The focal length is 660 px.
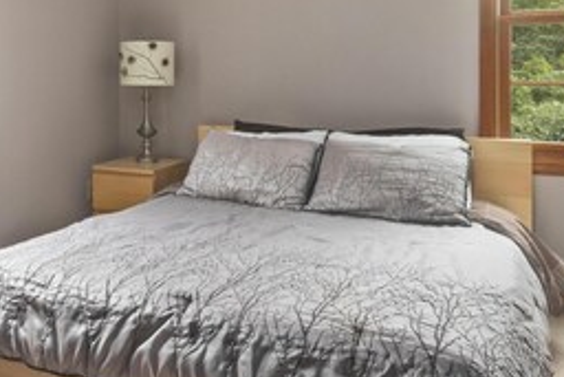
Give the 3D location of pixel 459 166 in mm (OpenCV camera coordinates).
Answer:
(762, -120, 3206)

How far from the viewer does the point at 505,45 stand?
12.5ft

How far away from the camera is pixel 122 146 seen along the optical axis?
4.54 meters

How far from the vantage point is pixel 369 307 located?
192 centimetres

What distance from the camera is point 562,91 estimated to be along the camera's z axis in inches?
150

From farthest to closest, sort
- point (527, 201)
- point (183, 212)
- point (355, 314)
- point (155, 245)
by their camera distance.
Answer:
point (527, 201), point (183, 212), point (155, 245), point (355, 314)

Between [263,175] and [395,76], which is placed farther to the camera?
[395,76]

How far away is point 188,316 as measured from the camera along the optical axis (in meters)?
1.91

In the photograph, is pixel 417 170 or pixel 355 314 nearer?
pixel 355 314

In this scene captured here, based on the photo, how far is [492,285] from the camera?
86.7 inches

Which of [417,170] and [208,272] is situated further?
[417,170]

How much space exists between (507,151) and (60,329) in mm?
2533

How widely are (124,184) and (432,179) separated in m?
1.74

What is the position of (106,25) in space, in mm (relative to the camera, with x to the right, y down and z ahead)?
(-1189, -1111, 4255)

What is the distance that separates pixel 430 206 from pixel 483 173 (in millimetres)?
800

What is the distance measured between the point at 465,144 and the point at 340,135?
0.59m

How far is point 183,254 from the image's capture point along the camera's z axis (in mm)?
2314

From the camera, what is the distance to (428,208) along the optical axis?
301 centimetres

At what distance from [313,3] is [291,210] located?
1.49 m

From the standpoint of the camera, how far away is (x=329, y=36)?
3.99m

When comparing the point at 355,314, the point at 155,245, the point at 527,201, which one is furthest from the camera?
the point at 527,201

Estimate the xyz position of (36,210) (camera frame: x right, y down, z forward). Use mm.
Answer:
(-1458, 140, 3746)

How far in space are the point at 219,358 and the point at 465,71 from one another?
254cm
